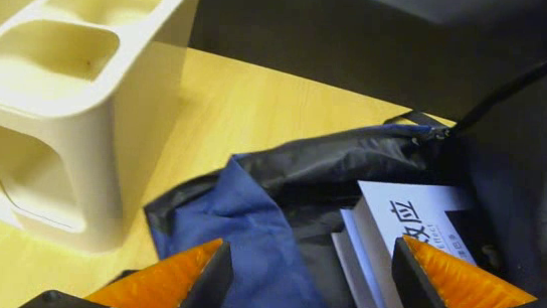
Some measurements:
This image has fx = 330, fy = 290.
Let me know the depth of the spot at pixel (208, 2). 439 millimeters
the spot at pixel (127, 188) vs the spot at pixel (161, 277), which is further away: the spot at pixel (127, 188)
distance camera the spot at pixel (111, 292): 93 millimeters
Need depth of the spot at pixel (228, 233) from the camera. 218 millimeters
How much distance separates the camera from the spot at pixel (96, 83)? 137 millimeters
